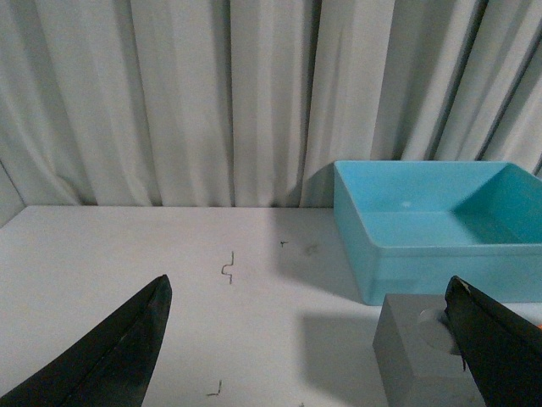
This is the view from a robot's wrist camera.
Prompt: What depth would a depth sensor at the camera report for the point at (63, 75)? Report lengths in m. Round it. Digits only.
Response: 0.48

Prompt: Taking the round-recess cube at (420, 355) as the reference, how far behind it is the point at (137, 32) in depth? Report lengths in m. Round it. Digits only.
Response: 0.18

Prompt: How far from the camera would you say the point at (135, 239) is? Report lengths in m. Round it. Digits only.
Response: 0.55

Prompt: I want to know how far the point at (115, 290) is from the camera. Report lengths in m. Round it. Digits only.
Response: 0.45

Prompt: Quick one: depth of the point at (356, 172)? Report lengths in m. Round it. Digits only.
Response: 0.58

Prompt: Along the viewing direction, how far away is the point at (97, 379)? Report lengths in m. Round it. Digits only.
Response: 0.07

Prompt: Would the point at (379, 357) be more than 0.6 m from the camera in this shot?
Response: nope

